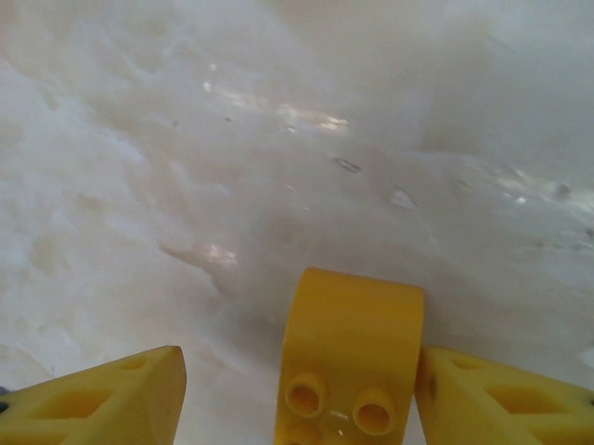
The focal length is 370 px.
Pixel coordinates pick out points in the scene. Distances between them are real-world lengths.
A straight line from the point at 532,18 to the point at 180,102 would be nine centimetres long.
A straight line from the yellow lego at pixel 353,362 to the point at 71,61 would be twelve centimetres long.
A straight line from the point at 338,348 to the point at 409,397 would be two centimetres long.
Between the point at 338,348 and the point at 71,61, the one closer to the camera is the point at 338,348.
The estimated depth of the yellow lego at pixel 353,362 from the camera is eight centimetres.
Looking through the camera, the point at 180,102 is about ten centimetres away.
Looking through the camera, the point at 532,18 is about eight centimetres away.
